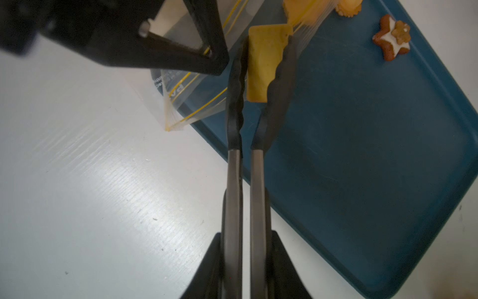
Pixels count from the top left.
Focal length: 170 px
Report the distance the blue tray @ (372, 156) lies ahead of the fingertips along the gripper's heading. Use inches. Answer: 4.8 in.
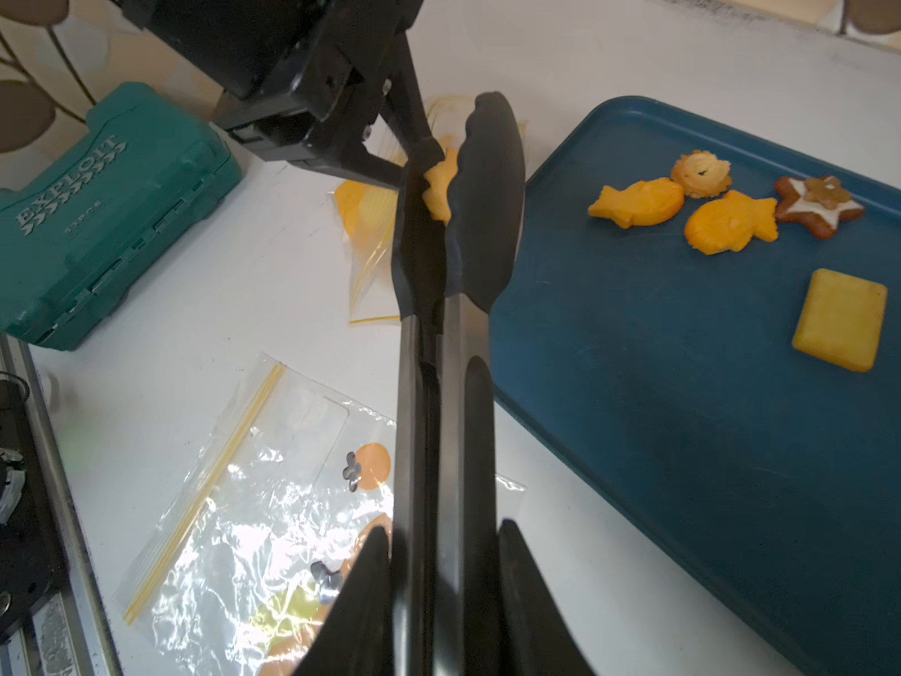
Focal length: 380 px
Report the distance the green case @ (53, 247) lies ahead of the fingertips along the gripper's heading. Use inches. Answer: 10.9 in.
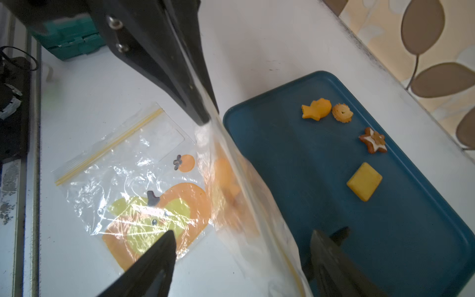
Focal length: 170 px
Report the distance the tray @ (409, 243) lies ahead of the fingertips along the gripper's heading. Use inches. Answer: 3.9 in.
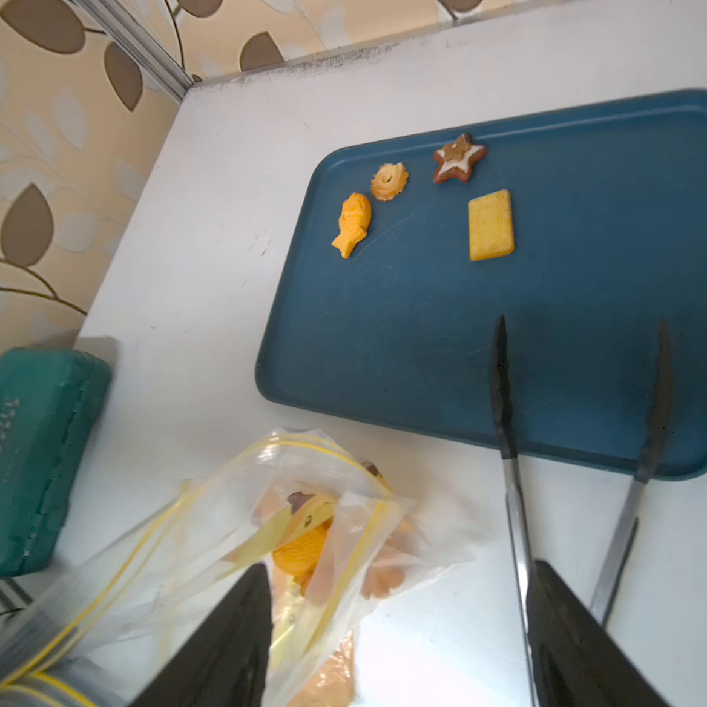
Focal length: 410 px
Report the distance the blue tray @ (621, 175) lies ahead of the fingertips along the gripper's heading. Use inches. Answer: 10.9 in.
